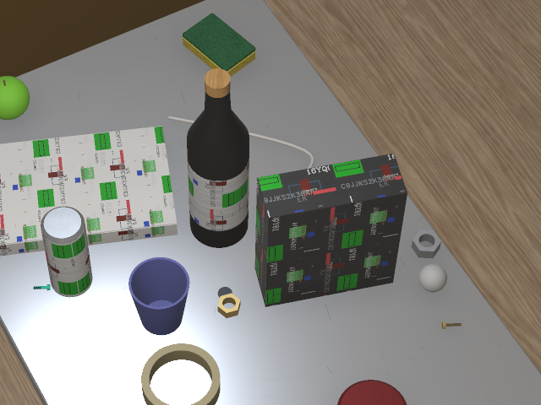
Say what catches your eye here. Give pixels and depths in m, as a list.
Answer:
- nut (428, 238): 2.045 m
- ball (433, 278): 1.981 m

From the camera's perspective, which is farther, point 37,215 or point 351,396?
point 37,215

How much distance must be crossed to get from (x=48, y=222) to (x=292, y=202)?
298mm

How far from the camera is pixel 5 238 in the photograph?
2010 millimetres

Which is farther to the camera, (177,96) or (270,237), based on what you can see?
(177,96)

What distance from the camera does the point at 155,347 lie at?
76.97 inches

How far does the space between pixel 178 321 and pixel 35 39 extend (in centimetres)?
58.7

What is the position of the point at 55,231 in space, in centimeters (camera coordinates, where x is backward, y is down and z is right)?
(-188.9, 3.5, -25.7)

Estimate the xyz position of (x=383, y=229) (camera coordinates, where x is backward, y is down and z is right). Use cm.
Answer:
(-190.1, 3.2, 13.6)

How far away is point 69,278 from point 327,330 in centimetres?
32.7

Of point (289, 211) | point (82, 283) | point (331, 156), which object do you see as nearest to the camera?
point (289, 211)

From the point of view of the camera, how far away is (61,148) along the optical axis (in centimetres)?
209.3

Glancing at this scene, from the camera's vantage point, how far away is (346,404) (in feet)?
6.156

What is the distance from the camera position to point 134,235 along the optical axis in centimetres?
203.6

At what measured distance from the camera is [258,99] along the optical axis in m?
2.178

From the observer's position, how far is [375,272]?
1.983 m

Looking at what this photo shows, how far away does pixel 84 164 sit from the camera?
2.078 m

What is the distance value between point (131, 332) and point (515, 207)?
1.108 metres
